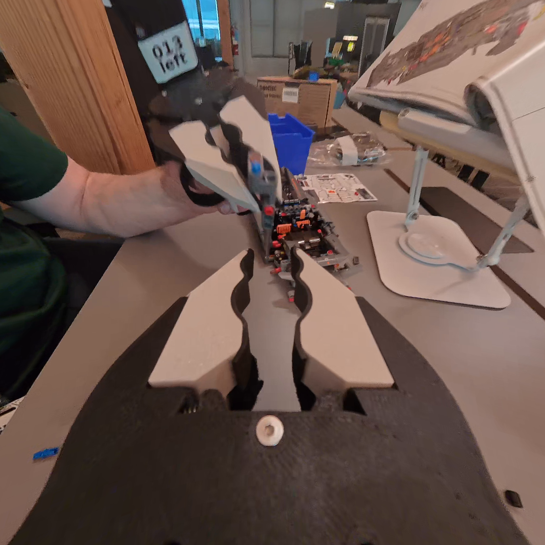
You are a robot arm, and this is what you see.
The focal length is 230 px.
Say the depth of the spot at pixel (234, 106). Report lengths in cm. Roughly 17.5 centimetres
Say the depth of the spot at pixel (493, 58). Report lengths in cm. Roughly 24.2 centimetres
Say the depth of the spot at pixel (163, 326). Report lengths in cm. Roughly 7.9 centimetres
